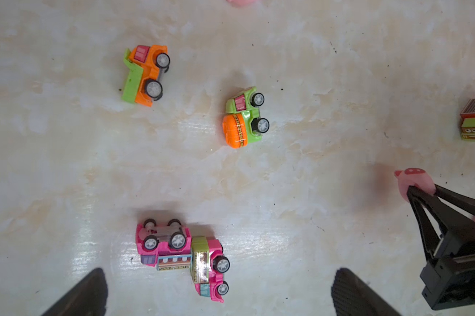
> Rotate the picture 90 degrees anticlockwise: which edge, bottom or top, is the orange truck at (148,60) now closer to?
bottom
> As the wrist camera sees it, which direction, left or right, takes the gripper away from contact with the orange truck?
right
